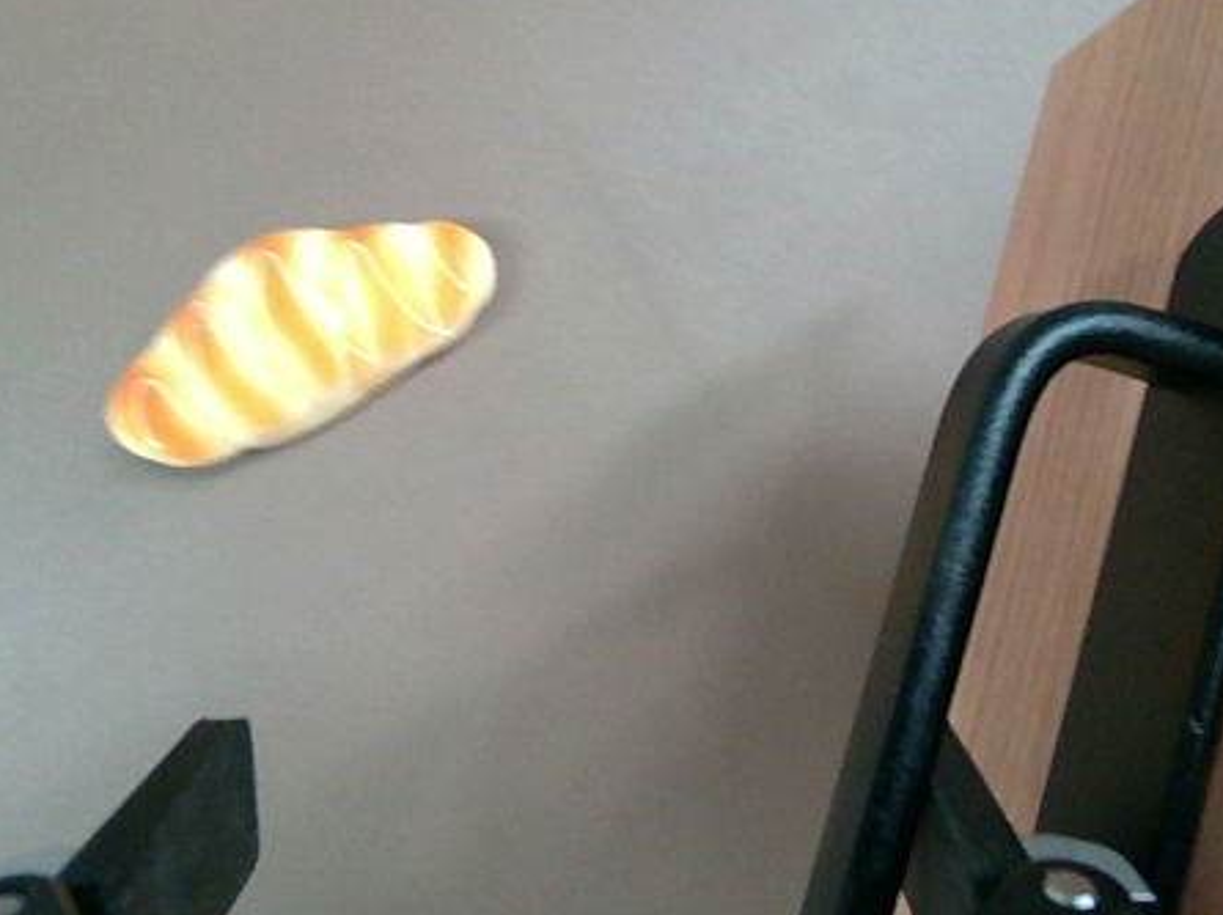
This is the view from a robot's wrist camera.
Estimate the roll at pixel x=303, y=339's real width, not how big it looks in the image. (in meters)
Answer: roughly 0.065 meters
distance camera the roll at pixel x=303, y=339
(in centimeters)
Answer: roughly 34.4 centimeters
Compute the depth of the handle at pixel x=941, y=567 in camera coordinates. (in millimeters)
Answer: roughly 124 millimeters
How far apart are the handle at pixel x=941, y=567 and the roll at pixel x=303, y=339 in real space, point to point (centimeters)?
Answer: roughly 26.4 centimeters
